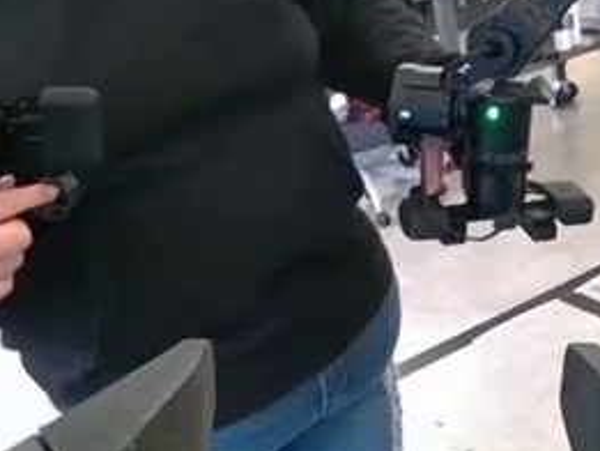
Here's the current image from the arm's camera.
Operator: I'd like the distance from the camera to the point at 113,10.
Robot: 54.0 cm
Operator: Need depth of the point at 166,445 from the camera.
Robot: 8.4 cm
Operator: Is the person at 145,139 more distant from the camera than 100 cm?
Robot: No
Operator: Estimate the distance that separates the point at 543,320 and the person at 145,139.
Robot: 201.8 cm
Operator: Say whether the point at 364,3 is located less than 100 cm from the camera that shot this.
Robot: Yes
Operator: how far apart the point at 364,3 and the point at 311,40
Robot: 8.3 cm
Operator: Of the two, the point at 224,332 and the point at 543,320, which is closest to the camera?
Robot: The point at 224,332
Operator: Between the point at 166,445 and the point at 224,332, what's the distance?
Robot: 53.5 cm
